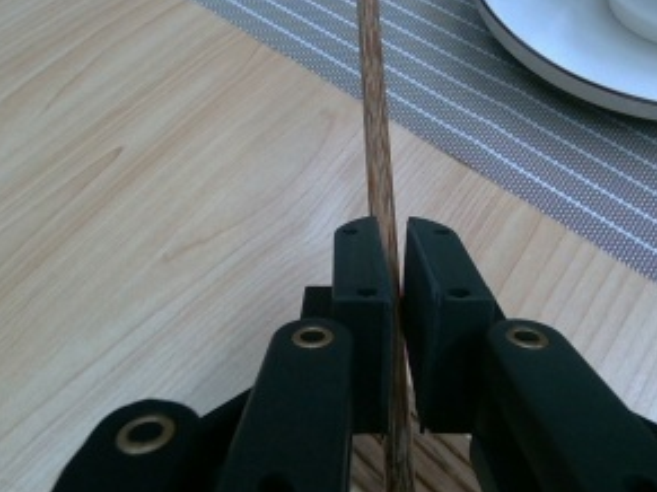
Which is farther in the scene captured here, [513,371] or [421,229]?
[421,229]

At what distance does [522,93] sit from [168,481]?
0.225 metres

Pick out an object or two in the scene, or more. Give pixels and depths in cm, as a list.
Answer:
- plate (590, 50): 22.5 cm

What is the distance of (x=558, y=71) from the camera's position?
0.621ft

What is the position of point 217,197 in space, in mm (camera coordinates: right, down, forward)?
(-46, -20, 207)

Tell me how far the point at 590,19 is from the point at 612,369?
6.71 inches

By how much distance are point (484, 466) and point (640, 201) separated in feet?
0.556

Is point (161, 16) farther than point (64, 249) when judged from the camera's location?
Yes

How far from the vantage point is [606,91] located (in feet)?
0.599

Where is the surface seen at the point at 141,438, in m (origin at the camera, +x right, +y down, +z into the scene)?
(-0.023, 0.023, 0.060)

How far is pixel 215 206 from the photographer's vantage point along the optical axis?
205 mm

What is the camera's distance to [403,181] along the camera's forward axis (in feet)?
0.677

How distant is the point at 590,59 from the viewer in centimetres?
22.2

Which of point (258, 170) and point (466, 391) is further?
point (258, 170)

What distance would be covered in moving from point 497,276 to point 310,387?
14.1cm

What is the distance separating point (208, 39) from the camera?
0.820 feet

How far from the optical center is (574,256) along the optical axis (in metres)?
0.188

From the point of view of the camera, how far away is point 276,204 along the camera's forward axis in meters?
0.204
